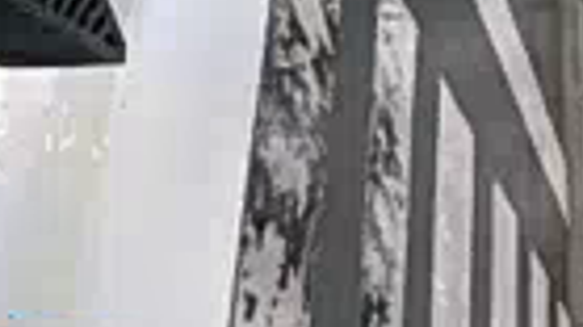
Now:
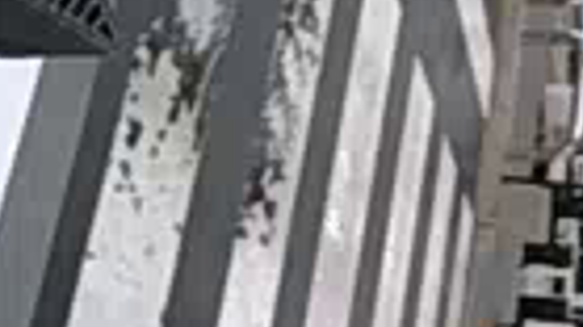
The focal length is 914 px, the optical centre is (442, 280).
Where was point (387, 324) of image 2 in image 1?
out of view
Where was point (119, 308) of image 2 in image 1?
out of view
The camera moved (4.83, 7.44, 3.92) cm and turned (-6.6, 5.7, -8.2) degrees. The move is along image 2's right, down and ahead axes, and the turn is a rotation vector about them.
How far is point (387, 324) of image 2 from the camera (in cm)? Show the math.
Same point in image 1: out of view, so can't triangulate
Depth by eye ≈ 463.6 cm
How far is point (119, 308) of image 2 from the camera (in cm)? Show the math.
Same point in image 1: out of view, so can't triangulate
Depth by eye ≈ 213.3 cm
